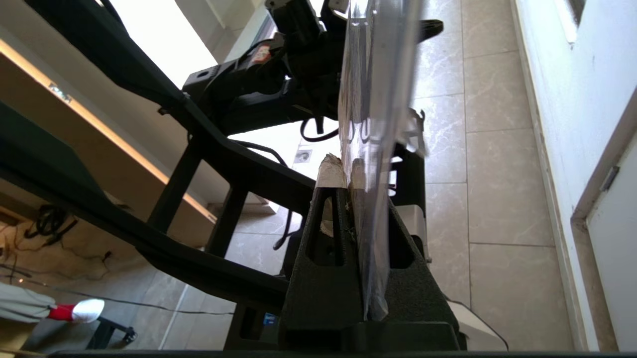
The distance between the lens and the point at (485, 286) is four feet.
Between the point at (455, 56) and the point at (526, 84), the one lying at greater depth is the point at (455, 56).
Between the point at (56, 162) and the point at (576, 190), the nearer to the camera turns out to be the point at (56, 162).
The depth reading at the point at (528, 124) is five feet.
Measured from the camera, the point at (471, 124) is six feet away.
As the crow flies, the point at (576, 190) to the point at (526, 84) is three feet.
